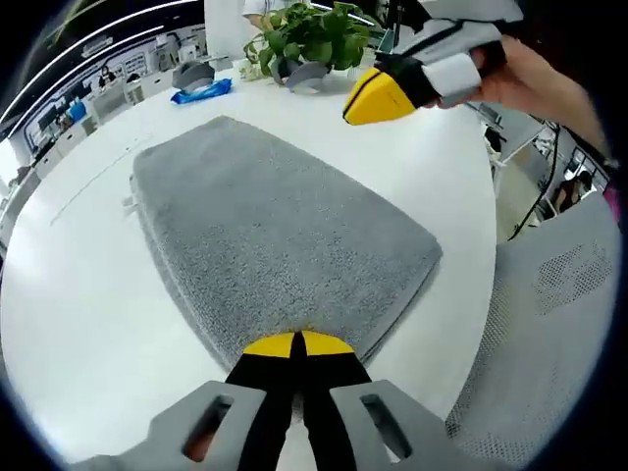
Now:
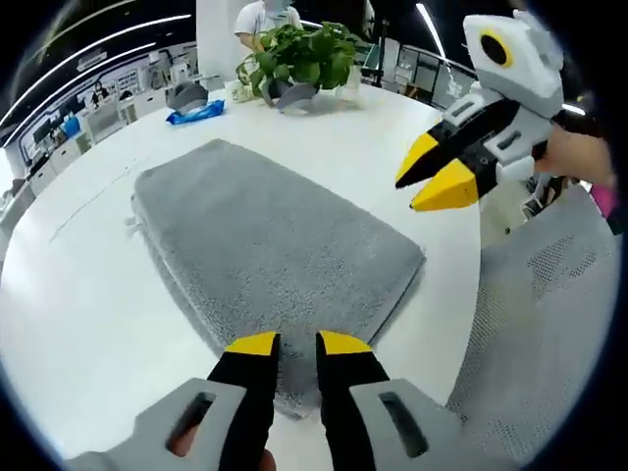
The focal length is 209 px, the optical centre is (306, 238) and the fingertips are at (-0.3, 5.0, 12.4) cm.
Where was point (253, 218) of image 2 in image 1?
[255, 197]
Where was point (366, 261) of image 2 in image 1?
[377, 251]
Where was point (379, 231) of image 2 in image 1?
[393, 217]
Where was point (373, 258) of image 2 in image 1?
[385, 248]
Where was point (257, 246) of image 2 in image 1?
[257, 228]
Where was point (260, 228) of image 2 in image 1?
[262, 207]
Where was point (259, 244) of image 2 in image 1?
[260, 226]
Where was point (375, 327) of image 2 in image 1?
[383, 328]
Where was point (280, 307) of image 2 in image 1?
[278, 303]
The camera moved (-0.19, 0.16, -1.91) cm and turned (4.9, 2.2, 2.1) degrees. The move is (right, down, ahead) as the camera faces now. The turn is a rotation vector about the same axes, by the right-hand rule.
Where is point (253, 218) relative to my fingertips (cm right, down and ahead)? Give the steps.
Match in image 1: (255, 197)
Lens distortion: small
With the camera's turn undone = (255, 197) rotated by (-4.9, -2.2, -2.1) degrees = (246, 217)
Disparity in x = 246 - 253 = -7 px, too small to triangulate
Estimated depth ≈ 19.4 cm
Right of the camera = (x - centre x) * depth / focal length = (253 - 306) * 19.4 / 209 = -4.9 cm
Down from the camera = (y - centre y) * depth / focal length = (218 - 238) * 19.4 / 209 = -1.9 cm
Offset = (right, down, depth) - fingertips = (-4.9, -1.9, 19.4) - (-0.3, 5.0, 12.4) = (-4.6, -6.9, 7.0) cm
Is that point where the fingertips would close? no
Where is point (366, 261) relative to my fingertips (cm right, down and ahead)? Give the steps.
Match in image 1: (377, 251)
Lens distortion: small
With the camera's turn undone = (377, 251) rotated by (-4.9, -2.2, -2.1) degrees = (369, 266)
Disparity in y = 266 - 261 = 5 px, too small to triangulate
Estimated depth ≈ 16.9 cm
Right of the camera ≈ 5.0 cm
Down from the camera ≈ 1.9 cm
Offset = (right, down, depth) - fingertips = (5.0, 1.9, 16.9) - (-0.3, 5.0, 12.4) = (5.3, -3.1, 4.5) cm
Is that point where the fingertips would close? no
